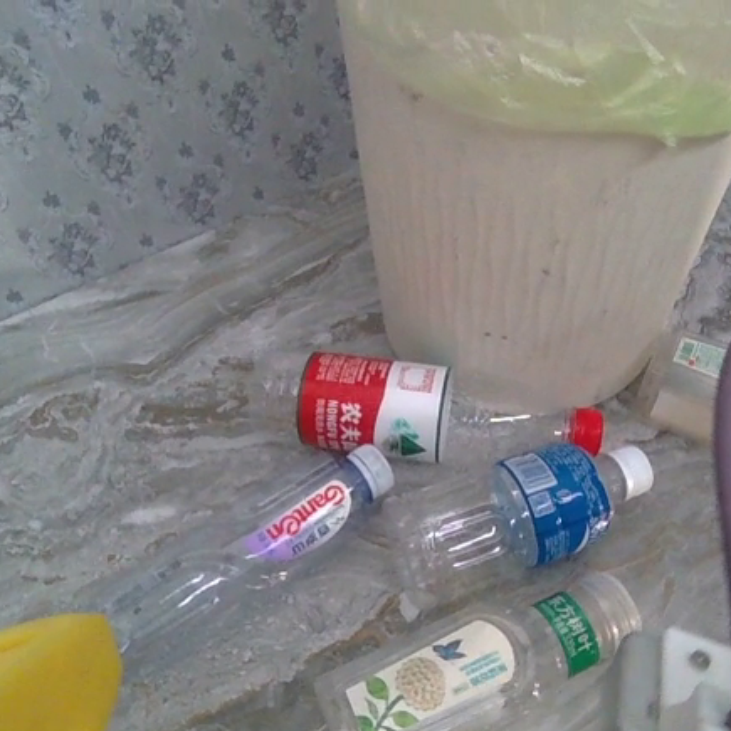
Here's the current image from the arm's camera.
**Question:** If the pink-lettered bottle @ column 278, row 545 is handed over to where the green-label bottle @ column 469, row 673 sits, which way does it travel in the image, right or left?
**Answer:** Right.

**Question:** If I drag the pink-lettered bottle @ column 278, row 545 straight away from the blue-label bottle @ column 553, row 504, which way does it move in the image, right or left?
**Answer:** Left.

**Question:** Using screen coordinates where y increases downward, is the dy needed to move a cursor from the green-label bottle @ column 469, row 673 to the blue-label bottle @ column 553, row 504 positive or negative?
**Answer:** Negative.

